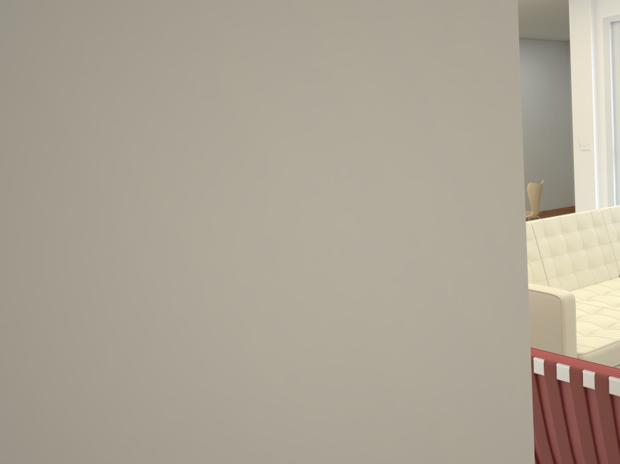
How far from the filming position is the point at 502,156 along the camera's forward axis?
0.53 m

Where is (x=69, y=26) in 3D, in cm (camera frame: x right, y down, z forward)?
(-13, -11, 33)

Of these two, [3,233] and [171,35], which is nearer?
[3,233]

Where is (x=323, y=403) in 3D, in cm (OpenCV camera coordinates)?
(1, 12, 44)

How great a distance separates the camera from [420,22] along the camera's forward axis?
467 mm

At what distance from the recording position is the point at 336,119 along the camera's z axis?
0.43m

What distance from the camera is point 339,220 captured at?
1.44 ft

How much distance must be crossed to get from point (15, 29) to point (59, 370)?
18 centimetres

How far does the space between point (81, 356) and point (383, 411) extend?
23cm

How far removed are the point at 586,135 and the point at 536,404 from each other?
5574mm

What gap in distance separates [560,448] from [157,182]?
6.51 feet

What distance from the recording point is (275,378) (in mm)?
421

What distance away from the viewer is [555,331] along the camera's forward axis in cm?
297

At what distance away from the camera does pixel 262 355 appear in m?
0.42

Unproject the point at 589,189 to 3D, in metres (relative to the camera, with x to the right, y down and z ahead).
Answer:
(3.11, -0.47, 6.86)

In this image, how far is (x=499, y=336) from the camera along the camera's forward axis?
1.78 ft

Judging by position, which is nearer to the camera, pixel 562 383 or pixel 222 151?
pixel 222 151

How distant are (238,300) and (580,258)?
14.0 feet

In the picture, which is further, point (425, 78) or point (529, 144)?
point (529, 144)

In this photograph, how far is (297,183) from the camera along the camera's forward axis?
0.42 m

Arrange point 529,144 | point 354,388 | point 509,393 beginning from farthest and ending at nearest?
point 529,144 > point 509,393 > point 354,388

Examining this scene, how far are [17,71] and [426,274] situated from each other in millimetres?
321

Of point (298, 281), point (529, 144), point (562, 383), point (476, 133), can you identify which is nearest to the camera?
point (298, 281)
